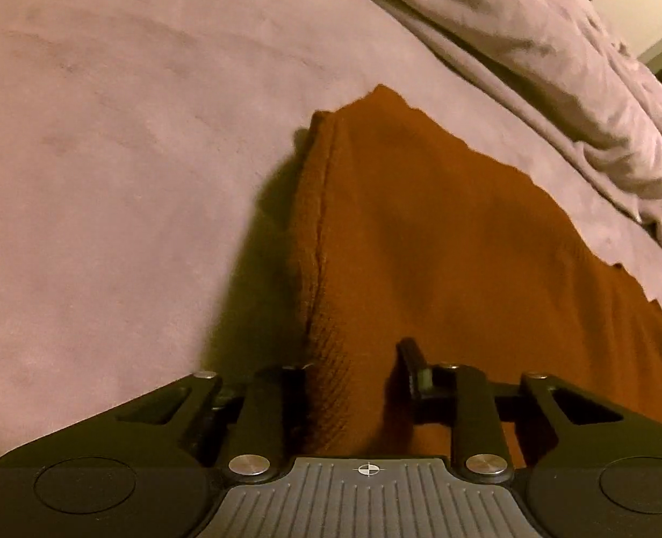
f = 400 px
| the mauve bed sheet at pixel column 98, row 111 camera distance | 155 mm. |
